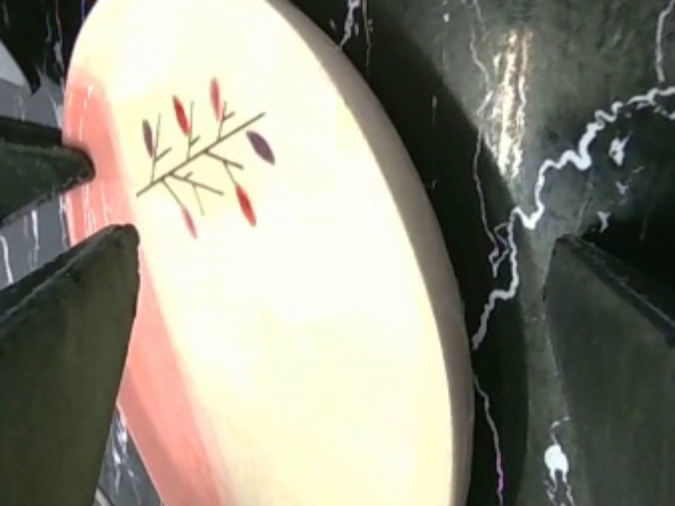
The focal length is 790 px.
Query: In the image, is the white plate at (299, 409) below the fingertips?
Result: Yes.
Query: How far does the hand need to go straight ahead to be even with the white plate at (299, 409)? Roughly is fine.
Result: I'd say 5 millimetres.
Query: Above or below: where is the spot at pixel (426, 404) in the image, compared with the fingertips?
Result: In the image, the spot at pixel (426, 404) is below the fingertips.
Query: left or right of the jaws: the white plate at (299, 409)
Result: Going by the photo, left.
